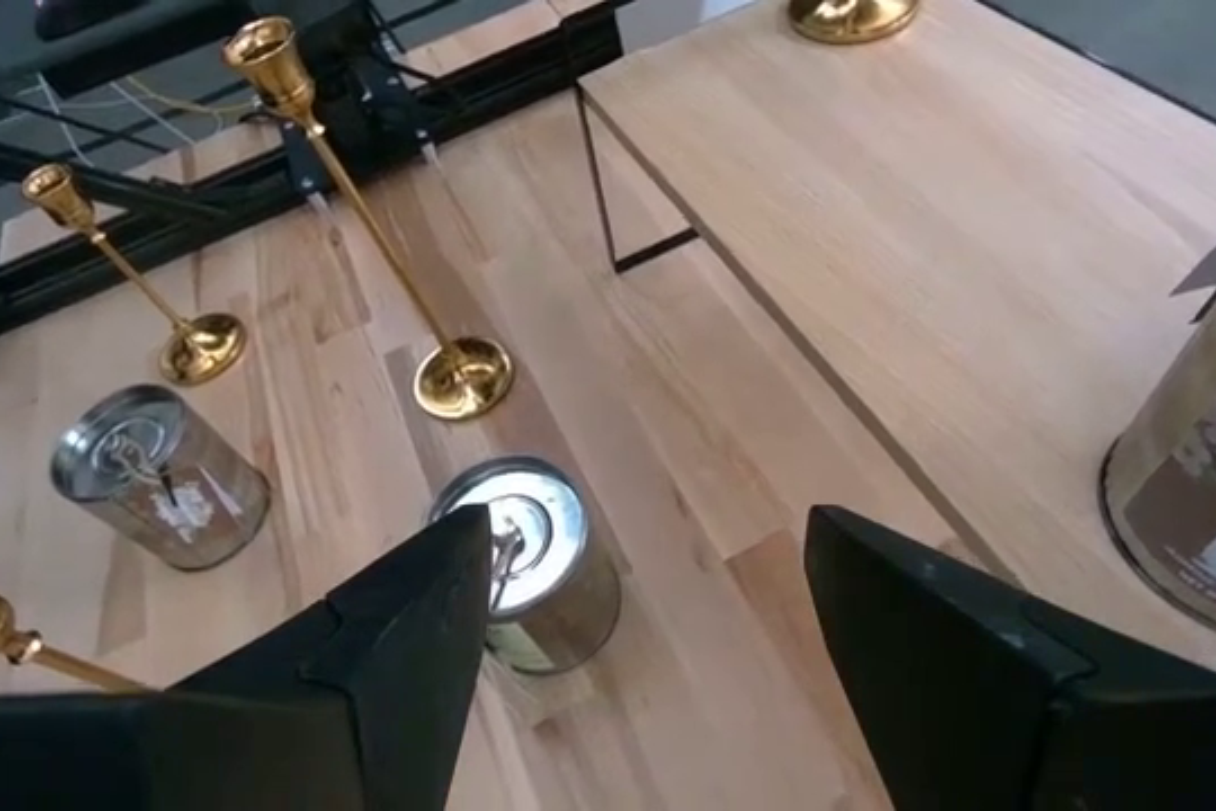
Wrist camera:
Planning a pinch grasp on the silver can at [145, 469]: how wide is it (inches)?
2.8 in

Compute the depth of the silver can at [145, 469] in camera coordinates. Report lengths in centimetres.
37.6 cm

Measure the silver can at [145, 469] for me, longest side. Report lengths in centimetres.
11.3 cm

